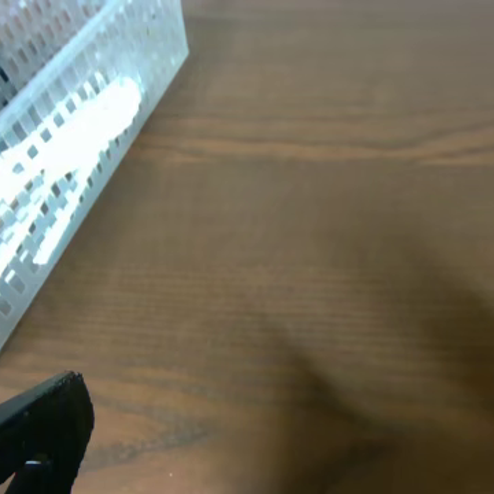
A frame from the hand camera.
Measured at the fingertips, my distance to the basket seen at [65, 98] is 235 millimeters.
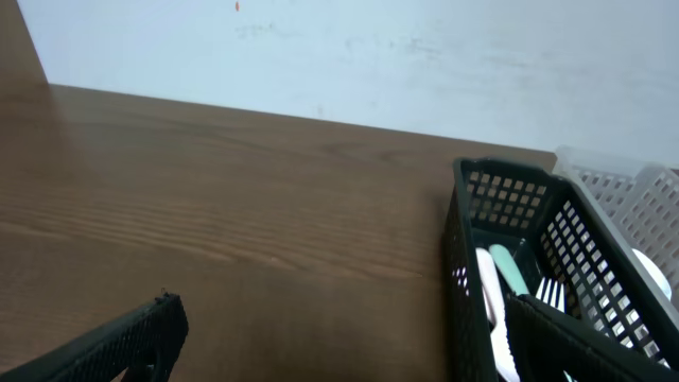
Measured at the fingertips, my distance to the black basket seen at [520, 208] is 346 millimeters.
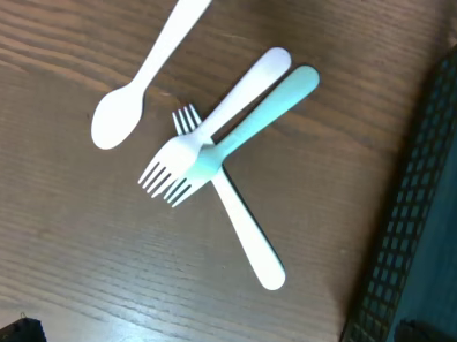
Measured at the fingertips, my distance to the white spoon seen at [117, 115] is 239 millimeters.
